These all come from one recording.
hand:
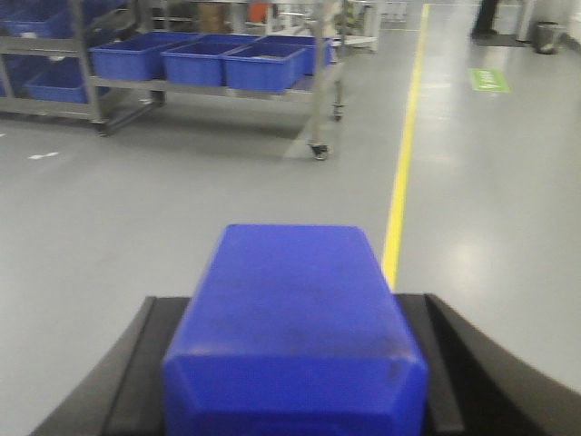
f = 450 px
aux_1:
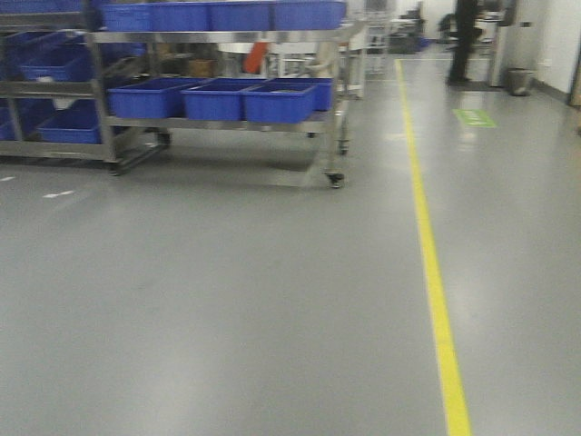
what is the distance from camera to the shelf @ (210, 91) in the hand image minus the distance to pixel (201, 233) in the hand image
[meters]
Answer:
0.55 metres
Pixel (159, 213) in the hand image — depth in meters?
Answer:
2.15 metres
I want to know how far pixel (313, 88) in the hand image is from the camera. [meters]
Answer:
2.39 metres
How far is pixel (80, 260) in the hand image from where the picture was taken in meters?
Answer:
1.84 metres
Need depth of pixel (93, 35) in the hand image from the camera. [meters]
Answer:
2.80 metres
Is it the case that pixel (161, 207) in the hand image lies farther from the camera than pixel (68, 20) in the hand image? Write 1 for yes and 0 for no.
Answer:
0
